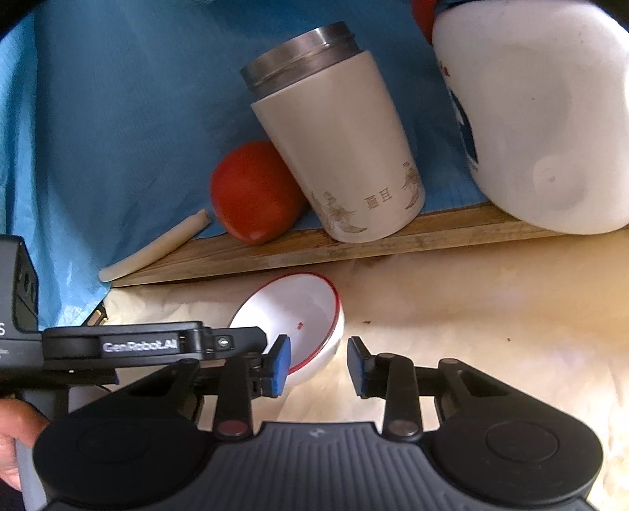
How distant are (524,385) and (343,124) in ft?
0.505

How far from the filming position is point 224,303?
0.918 feet

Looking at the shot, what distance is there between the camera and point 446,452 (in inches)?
1.72

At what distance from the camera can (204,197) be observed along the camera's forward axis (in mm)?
265

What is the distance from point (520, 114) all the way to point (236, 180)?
0.159 meters

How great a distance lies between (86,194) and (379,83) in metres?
0.375

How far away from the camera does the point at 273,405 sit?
177 mm

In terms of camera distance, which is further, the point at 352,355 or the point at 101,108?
the point at 101,108

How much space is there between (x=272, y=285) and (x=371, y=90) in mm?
137

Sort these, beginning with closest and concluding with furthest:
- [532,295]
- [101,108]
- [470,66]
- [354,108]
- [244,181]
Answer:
[470,66], [354,108], [532,295], [244,181], [101,108]

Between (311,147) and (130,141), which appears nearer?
(311,147)

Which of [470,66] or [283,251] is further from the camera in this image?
[283,251]

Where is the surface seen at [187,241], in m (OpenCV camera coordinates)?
(-0.140, -0.033, 0.288)

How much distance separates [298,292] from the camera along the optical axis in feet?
0.617

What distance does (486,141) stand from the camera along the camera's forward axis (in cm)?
9.7

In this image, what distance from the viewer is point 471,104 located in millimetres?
90

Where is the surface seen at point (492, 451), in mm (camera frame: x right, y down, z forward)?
(34, 35, 41)

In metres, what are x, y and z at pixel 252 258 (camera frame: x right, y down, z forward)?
(-0.046, -0.009, 0.198)

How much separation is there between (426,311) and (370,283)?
0.046 meters

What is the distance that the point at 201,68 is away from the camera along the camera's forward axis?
0.144 metres

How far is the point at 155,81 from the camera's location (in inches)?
6.78

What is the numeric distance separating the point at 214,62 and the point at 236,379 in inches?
6.99

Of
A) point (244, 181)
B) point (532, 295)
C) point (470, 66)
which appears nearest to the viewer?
point (470, 66)
